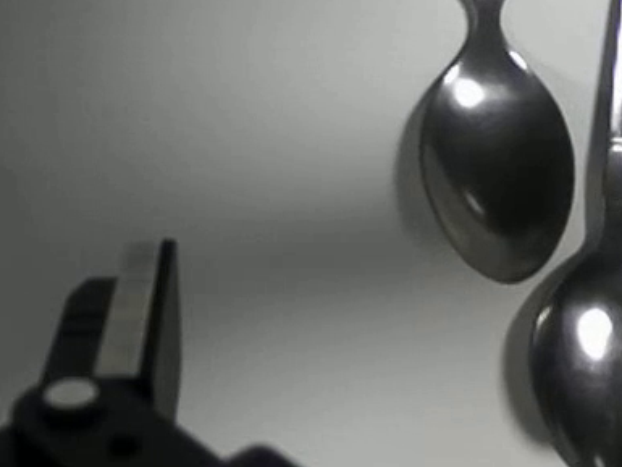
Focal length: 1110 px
### Distance of the patterned-handled spoon @ <496, 168> from camera < 9 centimeters?
no

### What's the as-the-crow-flies distance from the patterned-handled spoon @ <496, 168> to the ridged-handled spoon @ <608, 378> in cm?
4.9

### Check: the ridged-handled spoon @ <608, 378> nearer than 40 centimeters to camera?
yes

### What's the range from the camera to the surface at <275, 393> in cm?
23.5

### I need to know: is the surface at <191, 109> over 49 centimeters from the camera?
no

### How far is the surface at <462, 122> from where the picture was taken in cm?
21.1

### Straight-line distance, the surface at <191, 109> to the surface at <275, 393> in cm?
6.3

